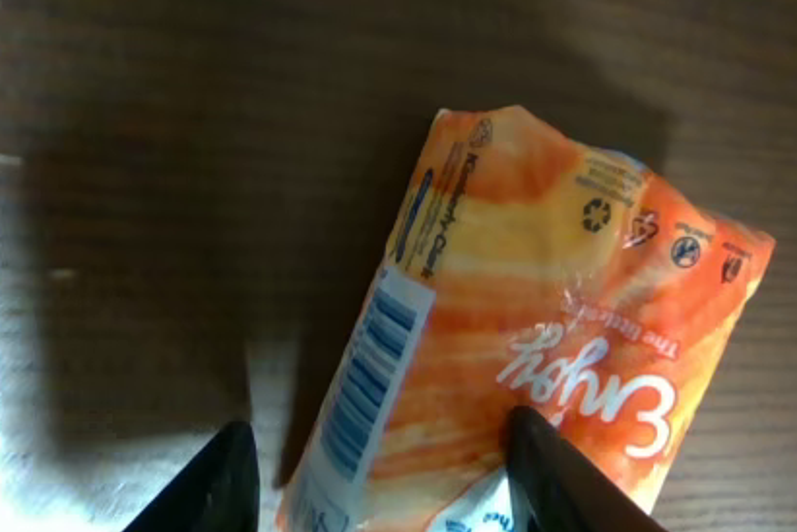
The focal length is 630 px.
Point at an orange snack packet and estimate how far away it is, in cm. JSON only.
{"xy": [561, 290], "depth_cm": 8.7}
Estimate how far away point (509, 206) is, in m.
0.08
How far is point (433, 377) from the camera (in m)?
0.09
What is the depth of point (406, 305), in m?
0.09
